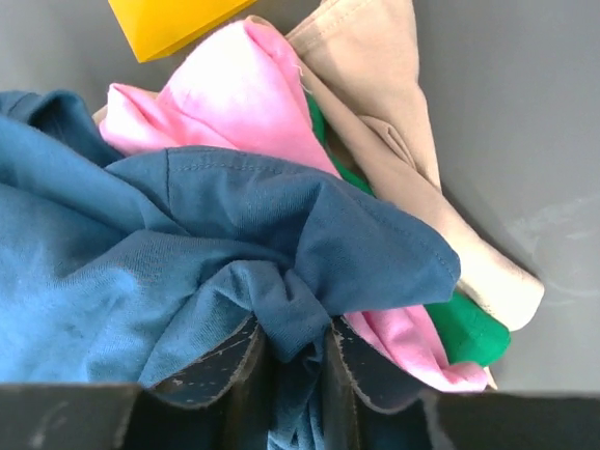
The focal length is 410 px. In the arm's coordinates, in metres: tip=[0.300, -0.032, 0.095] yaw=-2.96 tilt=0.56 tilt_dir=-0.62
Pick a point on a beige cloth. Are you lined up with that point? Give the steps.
Beige cloth: at (356, 46)
Where the gripper would land: (362, 224)
Error right in the image ≈ -0.001 m
Error up in the image ≈ 0.086 m
Image right, in the arm's axes = (cos(yaw), sin(yaw)) = (cos(-2.96), sin(-2.96)) = (-0.984, -0.181)
Image up, in the arm's axes = (-sin(yaw), cos(yaw)) = (0.181, -0.984)
Move = error right × image right + error up × image up = -0.001 × (-0.984, -0.181) + 0.086 × (0.181, -0.984) = (0.017, -0.084) m
New position = tip + move = (0.300, -0.032) + (0.017, -0.084) = (0.317, -0.116) m
Length of the move = √(0.017² + (-0.084)²) = 0.086 m
Lined up (within 0.02 m)? 0.086 ≥ 0.02, so no
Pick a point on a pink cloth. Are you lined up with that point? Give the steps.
Pink cloth: at (235, 95)
Where the gripper would land: (362, 224)
Error right in the image ≈ -0.035 m
Error up in the image ≈ 0.069 m
Image right, in the arm's axes = (cos(yaw), sin(yaw)) = (cos(-2.96), sin(-2.96)) = (-0.984, -0.181)
Image up, in the arm's axes = (-sin(yaw), cos(yaw)) = (0.181, -0.984)
Move = error right × image right + error up × image up = -0.035 × (-0.984, -0.181) + 0.069 × (0.181, -0.984) = (0.047, -0.062) m
New position = tip + move = (0.300, -0.032) + (0.047, -0.062) = (0.347, -0.094) m
Length of the move = √(0.047² + (-0.062)²) = 0.078 m
Lined up (within 0.02 m)? 0.078 ≥ 0.02, so no
